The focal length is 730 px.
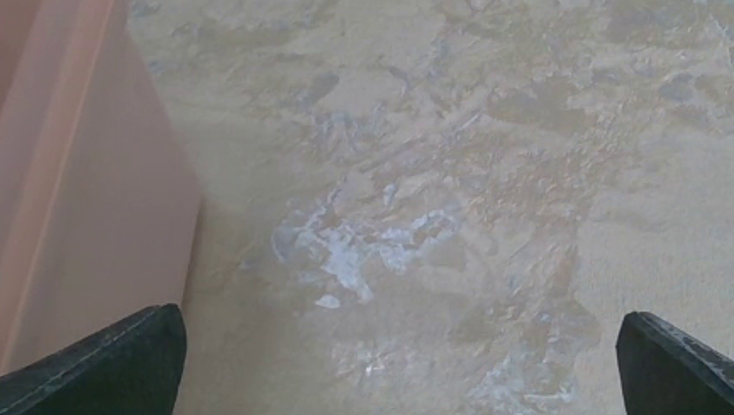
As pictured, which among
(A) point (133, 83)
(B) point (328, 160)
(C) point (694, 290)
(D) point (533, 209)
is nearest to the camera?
(A) point (133, 83)

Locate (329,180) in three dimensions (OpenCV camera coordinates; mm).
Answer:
(-13, -10, 278)

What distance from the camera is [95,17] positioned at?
0.177 meters

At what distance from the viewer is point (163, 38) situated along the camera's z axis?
1.079 feet

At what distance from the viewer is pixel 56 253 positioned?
161 millimetres

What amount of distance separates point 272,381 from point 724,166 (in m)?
0.176

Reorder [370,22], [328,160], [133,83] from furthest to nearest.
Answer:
[370,22] → [328,160] → [133,83]

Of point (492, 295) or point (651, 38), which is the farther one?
point (651, 38)

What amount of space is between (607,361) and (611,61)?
0.123 m

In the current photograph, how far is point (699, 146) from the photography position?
25.9 centimetres

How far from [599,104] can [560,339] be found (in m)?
0.096

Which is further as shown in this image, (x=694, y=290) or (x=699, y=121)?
(x=699, y=121)

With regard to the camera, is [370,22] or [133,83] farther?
[370,22]

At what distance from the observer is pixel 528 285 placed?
0.245m

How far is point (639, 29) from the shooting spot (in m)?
0.289

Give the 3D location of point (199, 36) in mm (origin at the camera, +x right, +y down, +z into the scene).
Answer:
(-72, -75, 326)

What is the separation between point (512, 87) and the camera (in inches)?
11.26

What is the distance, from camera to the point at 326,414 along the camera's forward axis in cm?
23.6

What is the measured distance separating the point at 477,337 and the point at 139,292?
10.5cm

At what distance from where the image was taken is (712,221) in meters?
0.244

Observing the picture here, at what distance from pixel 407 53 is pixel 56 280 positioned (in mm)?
182

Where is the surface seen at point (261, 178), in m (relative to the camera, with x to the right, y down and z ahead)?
(-0.039, -0.011, 0.284)

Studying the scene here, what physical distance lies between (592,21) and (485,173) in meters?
0.086
